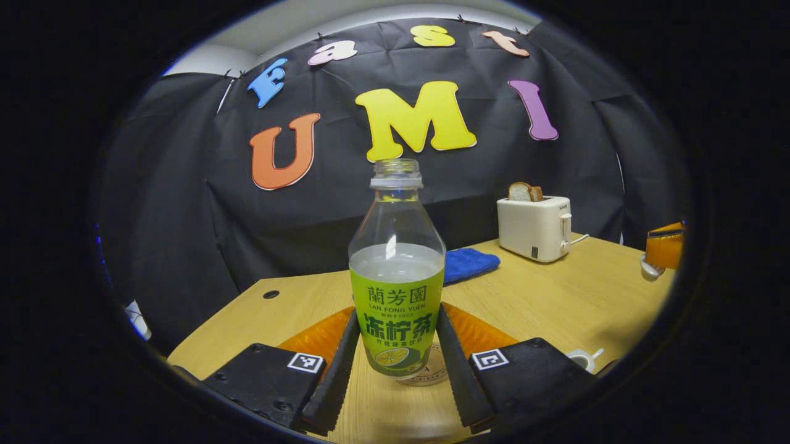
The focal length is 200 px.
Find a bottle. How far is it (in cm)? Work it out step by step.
Pixel: (396, 247)
Endpoints: (349, 264), (443, 272)
Apparent span = sqrt((443 - 349)^2 + (272 - 264)^2) = 94 px
True span: about 5.3 cm
Distance from the camera = focal length * true span / apparent span = 200 * 5.3 / 94 = 11.3 cm
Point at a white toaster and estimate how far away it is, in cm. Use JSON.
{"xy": [533, 221], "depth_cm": 36.5}
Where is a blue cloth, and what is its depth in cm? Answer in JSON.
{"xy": [467, 263], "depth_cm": 41.9}
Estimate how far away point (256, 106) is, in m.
0.54
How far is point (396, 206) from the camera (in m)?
0.11
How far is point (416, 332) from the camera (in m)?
0.11
